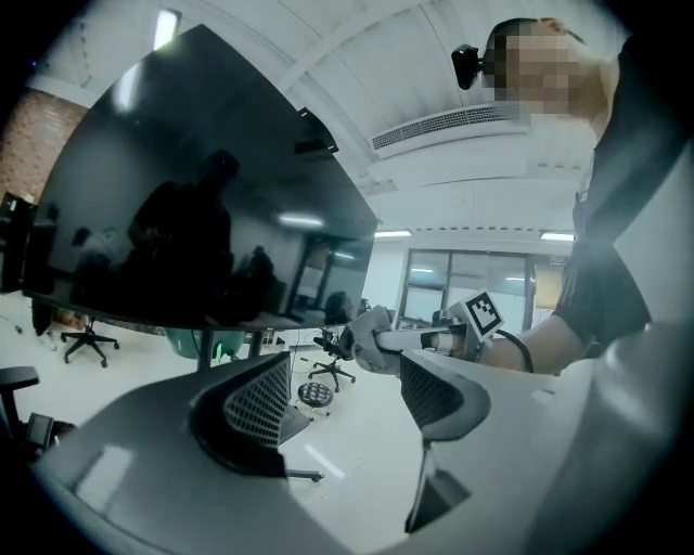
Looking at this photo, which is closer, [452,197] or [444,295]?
[452,197]

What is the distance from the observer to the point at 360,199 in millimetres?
844

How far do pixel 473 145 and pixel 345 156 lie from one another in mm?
1552

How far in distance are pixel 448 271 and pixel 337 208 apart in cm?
345.2

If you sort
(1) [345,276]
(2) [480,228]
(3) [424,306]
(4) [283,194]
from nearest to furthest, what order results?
1. (4) [283,194]
2. (1) [345,276]
3. (2) [480,228]
4. (3) [424,306]

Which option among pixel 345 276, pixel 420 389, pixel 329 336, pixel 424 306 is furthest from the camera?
pixel 424 306

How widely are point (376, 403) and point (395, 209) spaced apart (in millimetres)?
3084

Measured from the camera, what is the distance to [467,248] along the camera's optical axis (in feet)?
9.913

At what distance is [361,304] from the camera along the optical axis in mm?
2122

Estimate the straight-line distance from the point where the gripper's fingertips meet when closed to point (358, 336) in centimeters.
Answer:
10.0

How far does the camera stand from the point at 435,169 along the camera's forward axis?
4.771 ft

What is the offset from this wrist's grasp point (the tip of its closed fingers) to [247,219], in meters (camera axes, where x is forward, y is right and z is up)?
(0.260, -0.263, 0.195)

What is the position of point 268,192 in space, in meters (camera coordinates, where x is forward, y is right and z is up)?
(0.401, -0.220, 0.229)

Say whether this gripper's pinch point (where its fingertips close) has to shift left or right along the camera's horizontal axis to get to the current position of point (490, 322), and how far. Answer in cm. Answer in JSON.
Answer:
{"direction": "right", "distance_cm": 18.9}

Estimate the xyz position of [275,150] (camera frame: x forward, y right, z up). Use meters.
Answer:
(0.384, -0.207, 0.361)

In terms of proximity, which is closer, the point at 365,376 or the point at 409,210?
the point at 365,376

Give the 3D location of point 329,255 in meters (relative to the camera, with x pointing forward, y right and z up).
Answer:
(0.686, -0.078, 0.083)

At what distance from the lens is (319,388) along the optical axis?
1.423 metres

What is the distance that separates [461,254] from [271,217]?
3.899 metres

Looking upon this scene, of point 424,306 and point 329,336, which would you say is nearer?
point 329,336

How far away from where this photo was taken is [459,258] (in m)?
3.206

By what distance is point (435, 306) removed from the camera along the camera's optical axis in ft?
10.751

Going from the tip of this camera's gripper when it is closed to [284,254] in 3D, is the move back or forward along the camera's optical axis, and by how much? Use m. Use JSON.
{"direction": "forward", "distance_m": 0.380}

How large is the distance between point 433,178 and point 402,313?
288.6cm

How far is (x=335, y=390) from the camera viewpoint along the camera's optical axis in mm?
1770

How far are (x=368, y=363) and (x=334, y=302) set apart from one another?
0.588 metres

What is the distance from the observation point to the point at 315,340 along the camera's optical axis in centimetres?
215.2
